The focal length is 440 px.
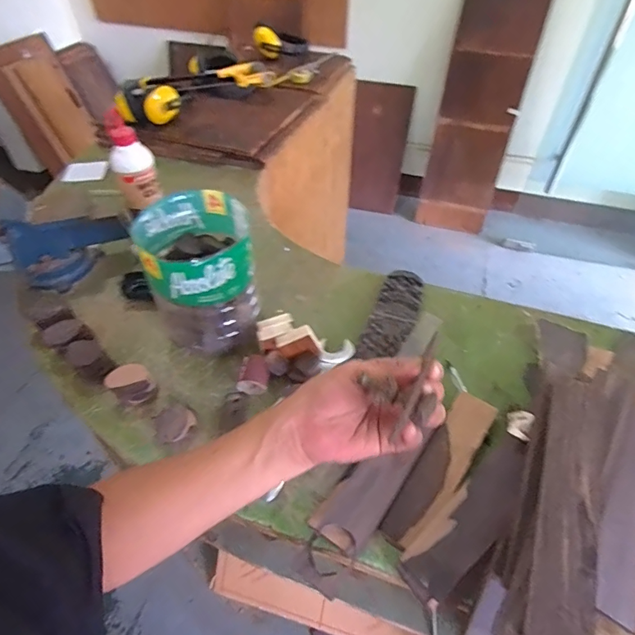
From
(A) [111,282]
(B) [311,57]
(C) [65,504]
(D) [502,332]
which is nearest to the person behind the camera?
(C) [65,504]

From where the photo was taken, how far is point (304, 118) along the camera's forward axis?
121.9cm

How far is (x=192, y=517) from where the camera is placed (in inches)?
14.86

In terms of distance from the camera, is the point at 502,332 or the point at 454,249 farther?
the point at 454,249

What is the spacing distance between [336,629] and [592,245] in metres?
2.282

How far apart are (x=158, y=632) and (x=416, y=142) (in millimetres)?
2488

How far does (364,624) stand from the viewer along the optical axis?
1206mm

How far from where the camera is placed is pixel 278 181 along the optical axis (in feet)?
3.714

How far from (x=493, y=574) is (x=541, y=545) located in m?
0.061

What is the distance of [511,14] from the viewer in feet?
6.781

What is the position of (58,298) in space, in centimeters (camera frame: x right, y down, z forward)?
(-41.2, -3.0, 69.6)

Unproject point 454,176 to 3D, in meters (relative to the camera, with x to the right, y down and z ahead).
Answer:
(0.802, -0.822, 2.556)

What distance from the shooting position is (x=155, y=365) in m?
0.652

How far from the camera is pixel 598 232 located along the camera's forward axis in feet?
7.945

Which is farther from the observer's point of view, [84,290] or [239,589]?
[239,589]

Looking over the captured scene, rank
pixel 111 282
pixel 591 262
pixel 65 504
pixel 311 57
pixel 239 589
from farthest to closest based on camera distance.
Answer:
1. pixel 591 262
2. pixel 311 57
3. pixel 239 589
4. pixel 111 282
5. pixel 65 504

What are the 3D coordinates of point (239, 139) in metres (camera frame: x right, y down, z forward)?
(-0.210, -0.477, 1.175)

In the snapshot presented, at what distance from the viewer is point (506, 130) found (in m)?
2.348

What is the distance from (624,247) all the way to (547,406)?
241.7 centimetres

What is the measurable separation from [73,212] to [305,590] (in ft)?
3.823

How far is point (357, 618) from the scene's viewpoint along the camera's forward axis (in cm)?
121.2

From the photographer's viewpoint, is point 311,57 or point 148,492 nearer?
point 148,492

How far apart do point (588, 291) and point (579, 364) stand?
2.144 m
